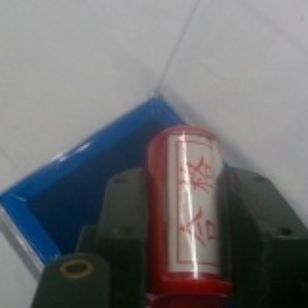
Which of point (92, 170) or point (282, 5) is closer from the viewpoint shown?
point (92, 170)

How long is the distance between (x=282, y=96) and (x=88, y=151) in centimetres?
10.6

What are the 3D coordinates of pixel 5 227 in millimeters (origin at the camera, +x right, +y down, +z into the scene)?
(-63, 31, 172)

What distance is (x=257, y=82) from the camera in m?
0.22

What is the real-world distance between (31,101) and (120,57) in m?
0.05

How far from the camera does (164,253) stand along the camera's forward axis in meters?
0.09

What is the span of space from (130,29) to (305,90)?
0.10 metres

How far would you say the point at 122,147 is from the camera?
0.580ft

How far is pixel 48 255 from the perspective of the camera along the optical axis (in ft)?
0.50

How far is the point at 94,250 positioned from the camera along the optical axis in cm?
8.2

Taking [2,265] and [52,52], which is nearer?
[2,265]

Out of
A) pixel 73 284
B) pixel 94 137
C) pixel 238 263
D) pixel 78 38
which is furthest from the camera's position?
pixel 78 38

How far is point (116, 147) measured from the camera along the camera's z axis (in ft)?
0.58

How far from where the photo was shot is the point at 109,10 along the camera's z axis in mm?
241

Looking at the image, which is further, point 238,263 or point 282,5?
point 282,5

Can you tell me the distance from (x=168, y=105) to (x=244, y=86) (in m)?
0.05

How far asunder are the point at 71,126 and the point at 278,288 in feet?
0.47

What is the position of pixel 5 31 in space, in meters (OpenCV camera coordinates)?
(-0.082, -0.067, 0.229)

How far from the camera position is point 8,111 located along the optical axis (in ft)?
0.66

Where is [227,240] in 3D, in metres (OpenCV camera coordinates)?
(0.017, 0.020, 0.095)

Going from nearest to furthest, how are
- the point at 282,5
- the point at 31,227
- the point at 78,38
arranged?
the point at 31,227, the point at 78,38, the point at 282,5

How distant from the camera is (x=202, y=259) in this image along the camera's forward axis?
91 millimetres

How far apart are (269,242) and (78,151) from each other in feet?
0.37
